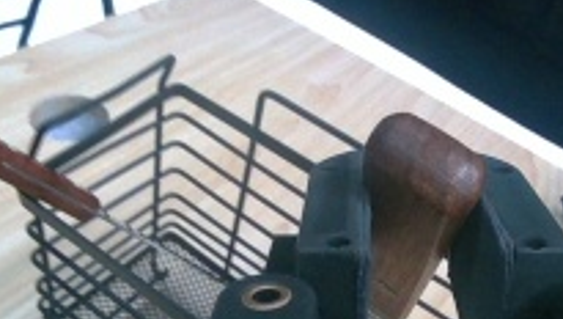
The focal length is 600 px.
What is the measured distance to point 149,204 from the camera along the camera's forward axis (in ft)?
1.252

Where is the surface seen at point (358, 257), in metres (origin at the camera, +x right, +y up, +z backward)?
(0.010, -0.012, -0.075)

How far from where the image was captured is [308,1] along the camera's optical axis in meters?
1.559

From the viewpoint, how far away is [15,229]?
351mm

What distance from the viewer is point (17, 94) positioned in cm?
43.6

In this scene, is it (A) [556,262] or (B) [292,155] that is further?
(B) [292,155]

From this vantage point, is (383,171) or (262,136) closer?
(383,171)

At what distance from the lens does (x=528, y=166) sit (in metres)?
0.481

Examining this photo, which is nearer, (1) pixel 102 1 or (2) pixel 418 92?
(2) pixel 418 92

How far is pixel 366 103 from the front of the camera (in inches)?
19.78

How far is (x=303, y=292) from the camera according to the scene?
0.235 feet

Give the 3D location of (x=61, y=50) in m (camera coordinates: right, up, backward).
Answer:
(-0.166, 0.083, -0.483)

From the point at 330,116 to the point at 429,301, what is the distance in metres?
0.178

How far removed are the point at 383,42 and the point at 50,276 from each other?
4.265 ft

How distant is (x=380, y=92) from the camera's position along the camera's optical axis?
51.8 centimetres

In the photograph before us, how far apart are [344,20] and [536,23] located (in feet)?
1.608

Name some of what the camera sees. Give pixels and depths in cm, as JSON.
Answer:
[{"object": "wooden handle", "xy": [413, 196], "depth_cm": 9.2}]

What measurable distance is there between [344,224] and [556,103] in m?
1.299
